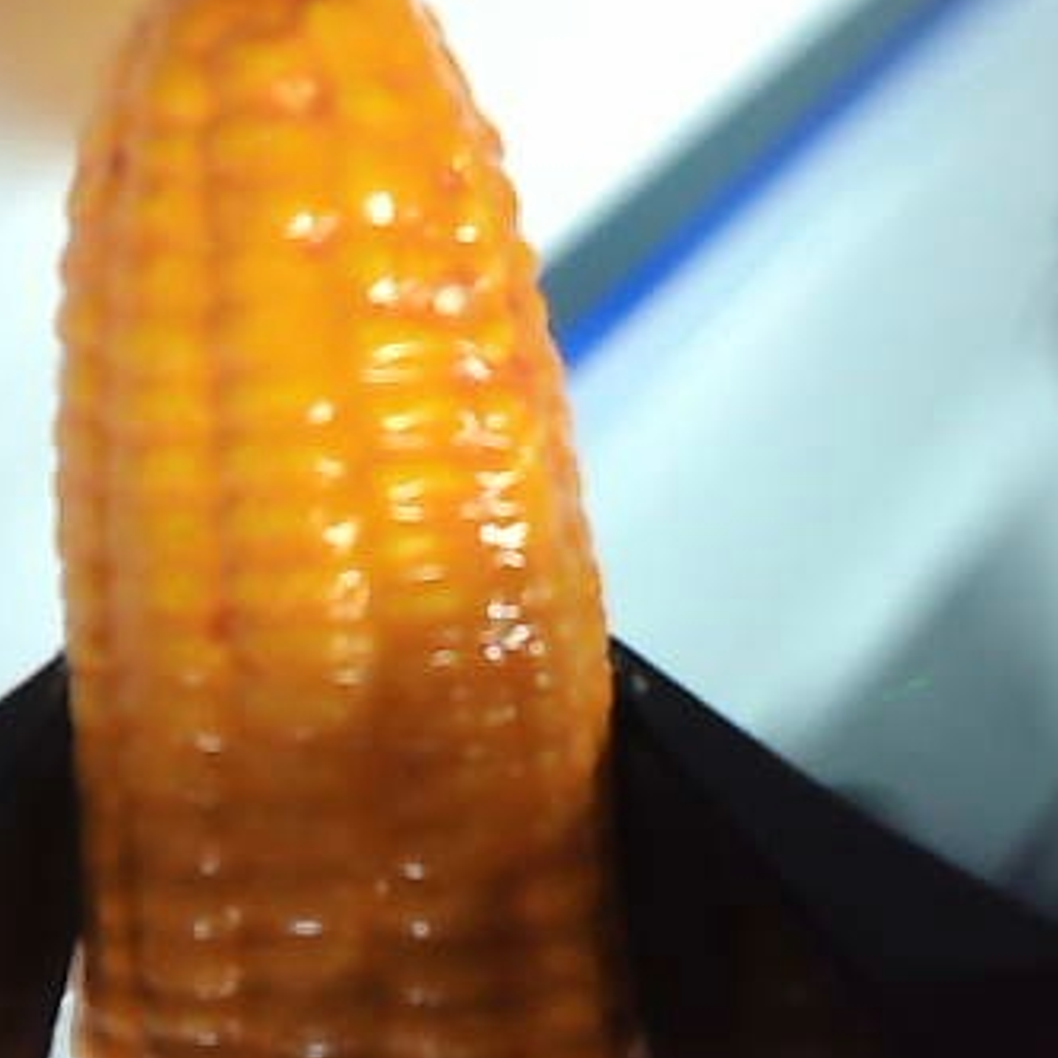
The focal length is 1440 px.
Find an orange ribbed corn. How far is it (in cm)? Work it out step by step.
Location: (339, 619)
Opposite edges: (61, 523), (577, 508)
Apparent span = sqrt((577 - 61)^2 + (523 - 508)^2) = 516 px
Physical span ≈ 3.8 cm
Depth = focal length * physical span / apparent span = 1440 * 3.8 / 516 = 10.6 cm
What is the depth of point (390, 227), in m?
0.102
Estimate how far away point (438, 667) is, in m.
0.099
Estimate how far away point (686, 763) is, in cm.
10.4
